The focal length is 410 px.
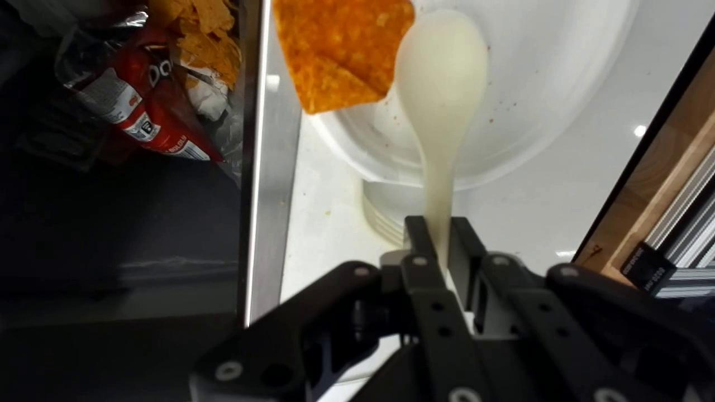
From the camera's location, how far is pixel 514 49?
0.605ft

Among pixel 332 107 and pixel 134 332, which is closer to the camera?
pixel 332 107

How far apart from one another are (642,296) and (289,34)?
13.7cm

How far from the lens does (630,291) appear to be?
0.112 meters

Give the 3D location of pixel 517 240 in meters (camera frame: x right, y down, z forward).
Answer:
(0.099, 0.024, 0.260)

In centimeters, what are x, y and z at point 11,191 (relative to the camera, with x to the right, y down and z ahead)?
(-35.8, -1.2, 42.1)

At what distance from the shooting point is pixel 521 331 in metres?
0.095

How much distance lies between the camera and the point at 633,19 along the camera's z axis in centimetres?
19.2

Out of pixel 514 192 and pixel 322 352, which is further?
pixel 514 192

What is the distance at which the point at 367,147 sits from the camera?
179 millimetres

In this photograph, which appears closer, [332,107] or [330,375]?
[330,375]

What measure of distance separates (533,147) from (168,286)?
380mm

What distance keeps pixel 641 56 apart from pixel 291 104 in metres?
0.178

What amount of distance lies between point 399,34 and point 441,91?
1.11 inches

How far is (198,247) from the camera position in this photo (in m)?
0.438

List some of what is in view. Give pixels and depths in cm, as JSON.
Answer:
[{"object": "cream spoon", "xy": [444, 61], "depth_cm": 16.6}, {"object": "red bag", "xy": [161, 109], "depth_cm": 40.1}, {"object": "orange chip", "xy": [346, 55], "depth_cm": 15.3}, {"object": "white plate", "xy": [537, 84], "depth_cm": 19.7}, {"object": "pale spoon", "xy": [440, 129], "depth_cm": 17.0}]

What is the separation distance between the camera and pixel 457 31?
0.165m

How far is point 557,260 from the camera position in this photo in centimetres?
28.2
